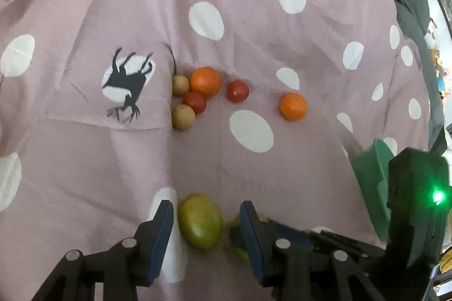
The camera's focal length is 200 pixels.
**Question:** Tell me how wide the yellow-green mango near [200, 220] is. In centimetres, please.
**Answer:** Something like 3.4 centimetres.

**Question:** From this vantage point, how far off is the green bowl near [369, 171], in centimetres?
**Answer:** Depth: 22.6 centimetres.

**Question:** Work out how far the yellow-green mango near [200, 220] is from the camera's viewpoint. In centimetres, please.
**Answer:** I'd estimate 14.2 centimetres.

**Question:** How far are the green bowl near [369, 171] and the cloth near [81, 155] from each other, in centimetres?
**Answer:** The distance is about 37.3 centimetres.

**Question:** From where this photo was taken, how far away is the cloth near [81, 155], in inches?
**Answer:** Depth: 6.2 inches.

